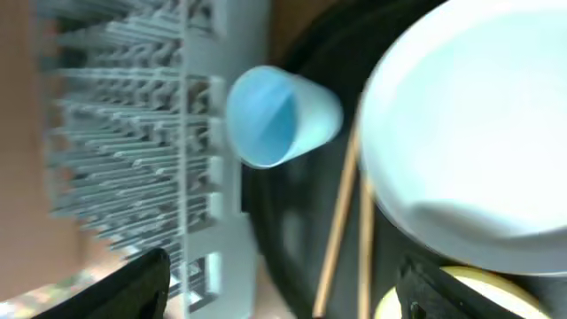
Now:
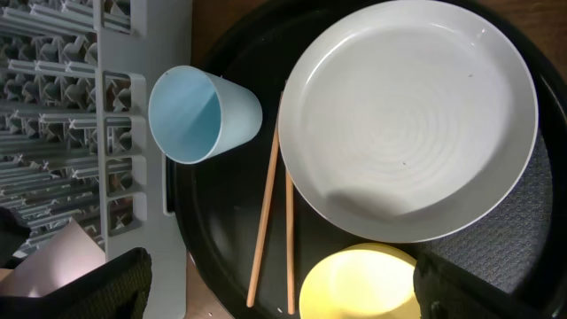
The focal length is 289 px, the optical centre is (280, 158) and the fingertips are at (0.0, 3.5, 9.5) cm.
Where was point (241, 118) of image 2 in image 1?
[319, 119]
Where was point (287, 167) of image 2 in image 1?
[367, 173]
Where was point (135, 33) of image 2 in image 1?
[216, 35]
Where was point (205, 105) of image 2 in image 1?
[282, 106]
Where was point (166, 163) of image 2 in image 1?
[242, 164]
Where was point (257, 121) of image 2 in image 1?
[336, 122]
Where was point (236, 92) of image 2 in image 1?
[315, 92]
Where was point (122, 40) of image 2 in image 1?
[205, 43]
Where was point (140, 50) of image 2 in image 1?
[220, 52]
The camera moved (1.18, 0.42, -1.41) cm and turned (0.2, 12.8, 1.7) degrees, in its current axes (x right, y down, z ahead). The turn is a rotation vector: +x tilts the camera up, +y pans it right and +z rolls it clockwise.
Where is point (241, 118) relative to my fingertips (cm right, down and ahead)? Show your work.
Match in image 1: (319, 119)
Lens distortion: small
Without the rotation = (319, 119) rotated by (-0.2, -12.8, -1.7) degrees = (253, 120)
Disparity in x = 253 - 241 = 12 px
Pixels from centre = 253 - 280 = -27 px
Depth = (focal length * move right - pixels from centre * move ahead) / disparity = (289 * 1.18 - (-27) * (-1.41)) / 12 = (341.02 - 38.07) / 12 = 302.95 / 12 = 25.2 cm
Right of the camera = (x - centre x) * depth / focal length = (241 - 280) * 25.2 / 289 = -3.4 cm
Down from the camera = (y - centre y) * depth / focal length = (118 - 158) * 25.2 / 289 = -3.5 cm
Offset = (right, down, depth) - fingertips = (-3.4, -3.5, 25.2) - (0.0, 3.5, 9.5) = (-3.4, -7.0, 15.7) cm
Between the fingers? no
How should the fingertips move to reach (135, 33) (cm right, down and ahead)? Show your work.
Match in image 1: (216, 35)
Lens distortion: small
Without the rotation = (216, 35) rotated by (-0.2, -12.8, -1.7) degrees = (140, 29)
Disparity in x = 140 - 135 = 5 px, too small to triangulate
Depth by eye ~ 26.7 cm
Right of the camera ~ -13.7 cm
Down from the camera ~ -11.7 cm
Offset = (right, down, depth) - fingertips = (-13.7, -11.7, 26.7) - (0.0, 3.5, 9.5) = (-13.7, -15.2, 17.2) cm
Between the fingers? no
